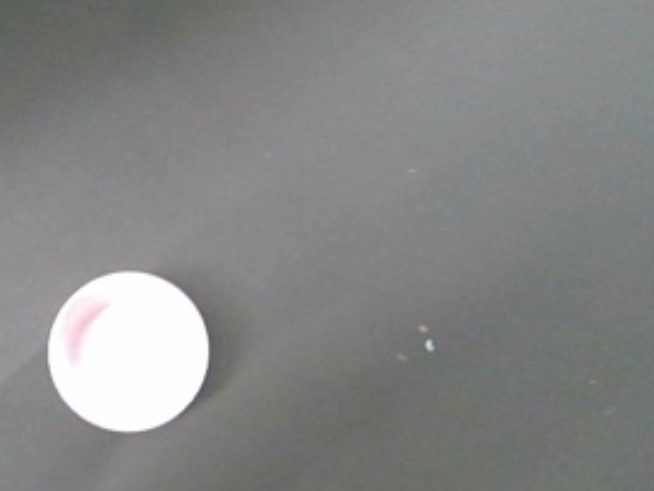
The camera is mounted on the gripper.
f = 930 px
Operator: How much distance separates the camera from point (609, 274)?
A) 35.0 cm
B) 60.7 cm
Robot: B) 60.7 cm
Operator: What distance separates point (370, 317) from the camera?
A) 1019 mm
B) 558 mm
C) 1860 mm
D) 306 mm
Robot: B) 558 mm
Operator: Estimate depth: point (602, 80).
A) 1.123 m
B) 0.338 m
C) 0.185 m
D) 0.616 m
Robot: D) 0.616 m
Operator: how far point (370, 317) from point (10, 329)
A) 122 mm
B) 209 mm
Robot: B) 209 mm
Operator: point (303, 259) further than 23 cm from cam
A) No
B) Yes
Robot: B) Yes
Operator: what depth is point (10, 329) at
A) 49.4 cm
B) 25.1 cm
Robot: A) 49.4 cm
